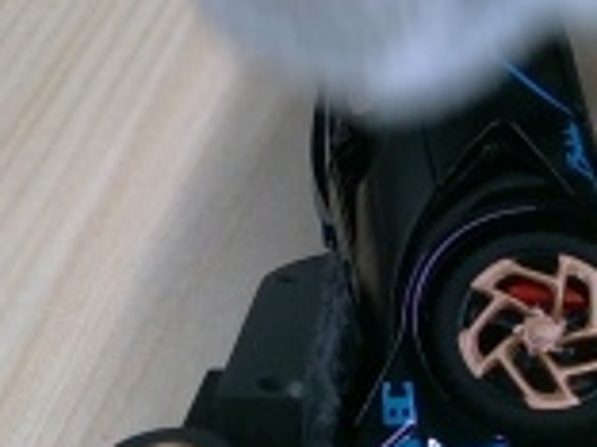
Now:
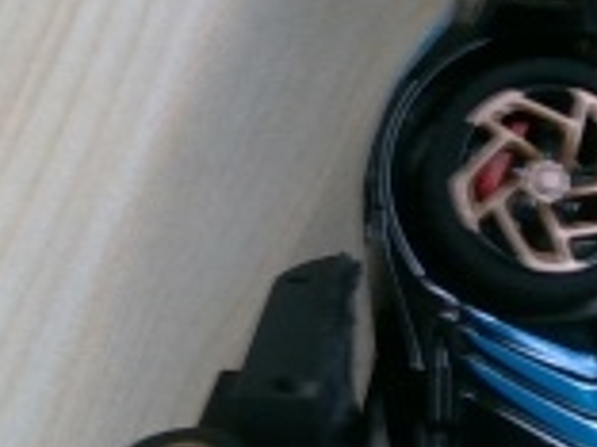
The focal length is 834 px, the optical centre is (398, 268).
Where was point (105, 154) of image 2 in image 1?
[82, 170]
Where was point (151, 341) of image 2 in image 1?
[111, 301]
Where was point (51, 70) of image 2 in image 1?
[43, 116]
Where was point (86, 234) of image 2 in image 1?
[61, 226]
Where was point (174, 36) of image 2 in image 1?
[143, 89]
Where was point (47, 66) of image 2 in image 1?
[40, 113]
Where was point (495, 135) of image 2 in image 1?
moved
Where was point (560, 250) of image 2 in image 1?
moved
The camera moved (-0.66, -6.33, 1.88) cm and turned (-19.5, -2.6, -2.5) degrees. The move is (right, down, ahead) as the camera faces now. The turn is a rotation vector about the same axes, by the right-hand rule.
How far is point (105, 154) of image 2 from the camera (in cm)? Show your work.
Match in image 1: (82, 170)
Lens distortion: small
With the camera's turn undone = (82, 170) rotated by (19.5, 2.6, 2.5) degrees = (105, -153)
Parallax in y = -153 - 154 = -307 px
Pixels from centre = -153 - 268 = -421 px
Depth = (focal length * move down - pixels from centre * move ahead) / parallax = (834 * (-6.33) - (-421) * 1.88) / (-307) = (-5279.22 - (-791.48)) / (-307) = -4487.74 / (-307) = 14.6 cm
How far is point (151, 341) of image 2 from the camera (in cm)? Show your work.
Match in image 1: (111, 301)
Lens distortion: small
With the camera's turn undone = (111, 301) rotated by (19.5, 2.6, 2.5) degrees = (145, -2)
Parallax in y = -2 - 341 = -343 px
Pixels from centre = -2 - 268 = -270 px
Depth = (focal length * move down - pixels from centre * move ahead) / parallax = (834 * (-6.33) - (-270) * 1.88) / (-343) = (-5279.22 - (-507.6)) / (-343) = -4771.62 / (-343) = 13.9 cm
